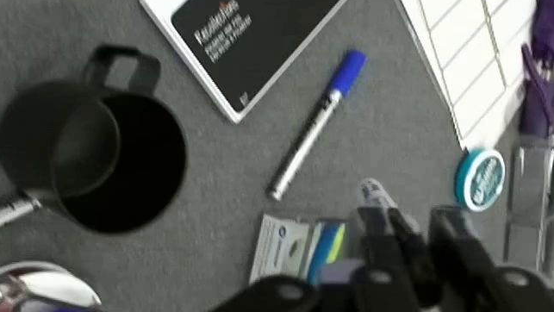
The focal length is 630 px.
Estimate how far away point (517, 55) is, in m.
0.80
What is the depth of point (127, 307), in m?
0.48
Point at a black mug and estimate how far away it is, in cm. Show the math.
Pixel: (89, 136)
Opposite edges: (61, 81), (146, 223)
Apparent size = √((146 - 61)² + (223 - 81)²) = 165 px
Physical size ≈ 10.0 cm
Depth = focal length × physical size / apparent size = 630 × 10.0 / 165 = 38.2 cm
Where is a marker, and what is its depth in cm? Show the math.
Pixel: (345, 76)
Opposite edges: (272, 199), (359, 52)
Apparent size = √((359 - 272)² + (199 - 52)²) = 171 px
Physical size ≈ 15.9 cm
Depth = focal length × physical size / apparent size = 630 × 15.9 / 171 = 58.6 cm
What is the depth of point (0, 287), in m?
0.40
